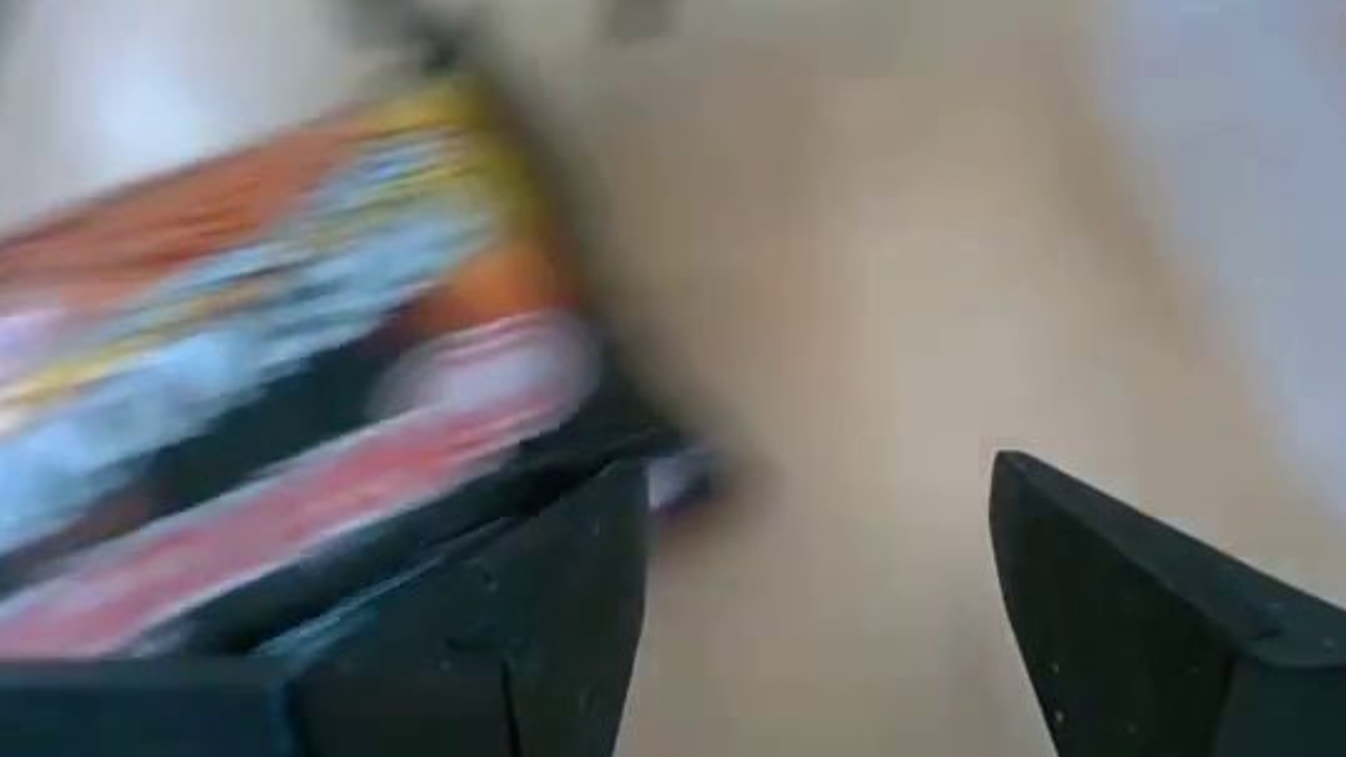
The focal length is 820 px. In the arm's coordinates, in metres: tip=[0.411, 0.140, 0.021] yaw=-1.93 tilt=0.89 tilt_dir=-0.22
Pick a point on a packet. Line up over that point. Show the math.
Packet: at (238, 468)
Going straight down, the gripper lands at: (832, 564)
Error right in the image ~ -0.084 m
Error up in the image ~ 0.008 m
Image right, in the arm's axes = (cos(yaw), sin(yaw)) = (cos(-1.93), sin(-1.93)) = (-0.352, -0.936)
Image up, in the arm's axes = (-sin(yaw), cos(yaw)) = (0.936, -0.352)
Move = error right * image right + error up * image up = -0.084 * (-0.352, -0.936) + 0.008 * (0.936, -0.352) = (0.037, 0.076) m
New position = tip + move = (0.411, 0.140) + (0.037, 0.076) = (0.448, 0.216) m
Length of the move = sqrt(0.037**2 + 0.076**2) = 0.085 m
Lined up before the move (within 0.02 m)? 0.085 >= 0.02, so no
